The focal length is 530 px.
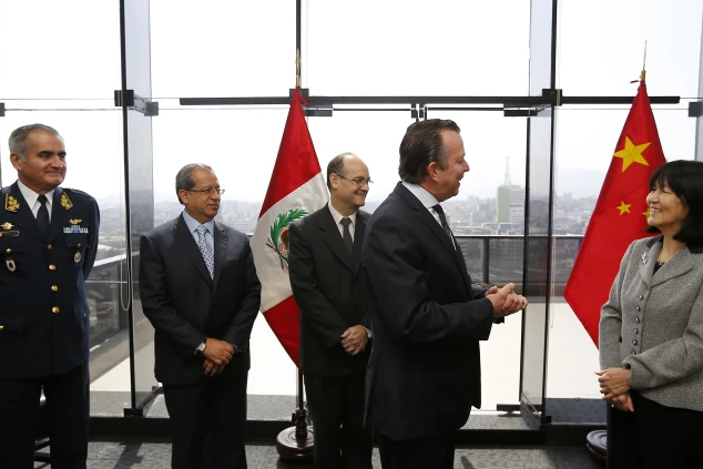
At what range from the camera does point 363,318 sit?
2.32 metres

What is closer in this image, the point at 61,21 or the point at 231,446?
the point at 231,446

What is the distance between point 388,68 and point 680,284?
2080mm

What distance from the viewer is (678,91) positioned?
307 cm

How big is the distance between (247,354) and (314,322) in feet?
1.37

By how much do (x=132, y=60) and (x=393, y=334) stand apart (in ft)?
7.77

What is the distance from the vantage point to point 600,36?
305cm

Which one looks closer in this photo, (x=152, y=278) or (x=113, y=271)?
(x=152, y=278)

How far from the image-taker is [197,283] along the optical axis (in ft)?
7.48

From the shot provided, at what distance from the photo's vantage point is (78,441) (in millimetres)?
2252

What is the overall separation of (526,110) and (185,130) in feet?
6.71

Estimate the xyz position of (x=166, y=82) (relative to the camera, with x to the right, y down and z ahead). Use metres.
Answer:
(-1.12, -0.92, 3.17)

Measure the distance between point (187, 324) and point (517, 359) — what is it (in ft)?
7.22

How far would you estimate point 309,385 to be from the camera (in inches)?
92.4

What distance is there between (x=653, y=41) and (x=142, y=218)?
3.17 meters

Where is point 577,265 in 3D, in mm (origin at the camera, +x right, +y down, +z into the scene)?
(1206, 165, 2827)

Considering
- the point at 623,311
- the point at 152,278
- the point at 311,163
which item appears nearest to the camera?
the point at 623,311

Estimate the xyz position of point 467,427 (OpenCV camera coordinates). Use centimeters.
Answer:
(68, 113, 312)

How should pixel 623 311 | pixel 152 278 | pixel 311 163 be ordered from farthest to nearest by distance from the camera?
1. pixel 311 163
2. pixel 152 278
3. pixel 623 311

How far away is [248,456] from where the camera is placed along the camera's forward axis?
2.97 m

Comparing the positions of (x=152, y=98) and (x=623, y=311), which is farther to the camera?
(x=152, y=98)

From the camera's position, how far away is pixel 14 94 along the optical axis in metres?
3.11

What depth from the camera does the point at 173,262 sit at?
2.25 meters
